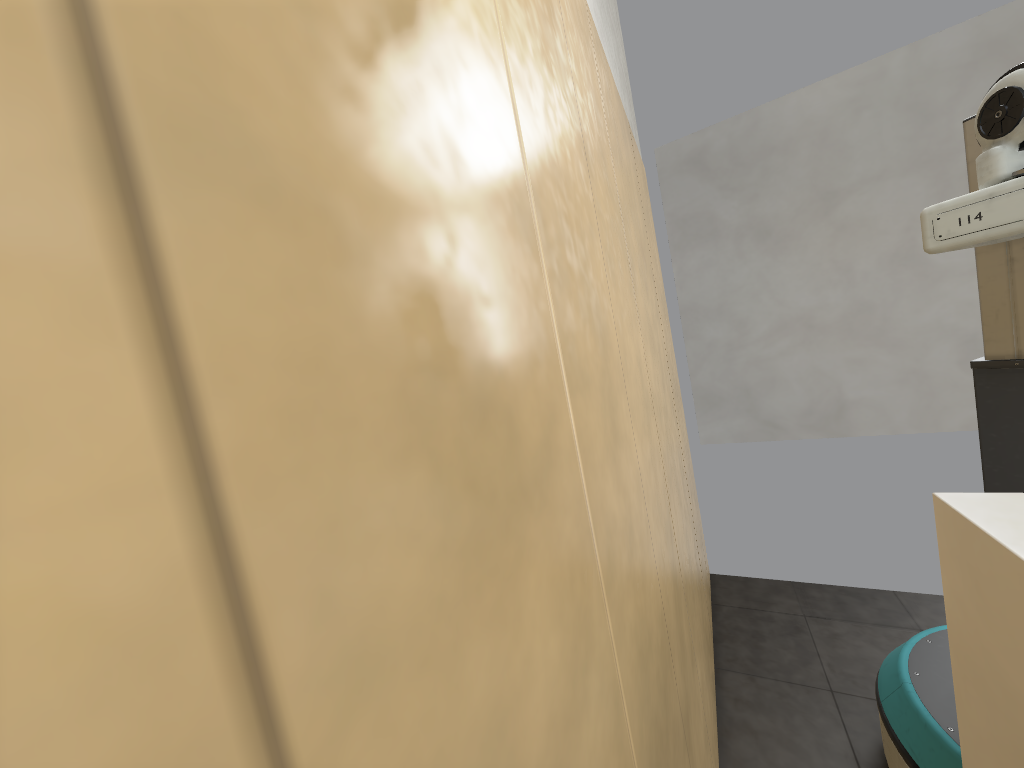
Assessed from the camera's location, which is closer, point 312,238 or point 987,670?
point 312,238

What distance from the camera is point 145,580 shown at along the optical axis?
7.4cm

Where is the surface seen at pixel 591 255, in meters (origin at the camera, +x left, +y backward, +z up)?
(-0.098, -0.454, 0.159)

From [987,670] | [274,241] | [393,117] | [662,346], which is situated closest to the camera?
[274,241]

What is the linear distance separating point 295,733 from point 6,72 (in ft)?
0.502

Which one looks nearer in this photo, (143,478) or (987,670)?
(143,478)

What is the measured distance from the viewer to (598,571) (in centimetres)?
31.6

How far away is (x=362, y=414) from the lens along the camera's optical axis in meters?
0.125

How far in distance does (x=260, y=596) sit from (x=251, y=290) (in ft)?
0.258

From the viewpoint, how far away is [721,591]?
149.9 cm

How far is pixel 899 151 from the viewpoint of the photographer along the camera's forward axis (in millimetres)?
2474

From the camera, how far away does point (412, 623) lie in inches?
5.17

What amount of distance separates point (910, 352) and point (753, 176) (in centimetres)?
170.0

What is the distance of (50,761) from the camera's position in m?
0.061

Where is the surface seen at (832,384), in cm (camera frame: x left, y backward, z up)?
(-246.7, -282.2, -0.4)

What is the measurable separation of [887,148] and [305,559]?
3913 mm

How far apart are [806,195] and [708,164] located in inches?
29.34

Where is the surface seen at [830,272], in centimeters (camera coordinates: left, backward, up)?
(-236.9, -272.7, 82.9)

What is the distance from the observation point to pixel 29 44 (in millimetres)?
70

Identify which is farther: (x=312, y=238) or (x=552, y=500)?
(x=552, y=500)

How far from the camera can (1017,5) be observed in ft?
7.113

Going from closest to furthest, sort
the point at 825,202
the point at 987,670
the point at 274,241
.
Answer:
1. the point at 274,241
2. the point at 987,670
3. the point at 825,202

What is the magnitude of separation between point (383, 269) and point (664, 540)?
0.680 metres
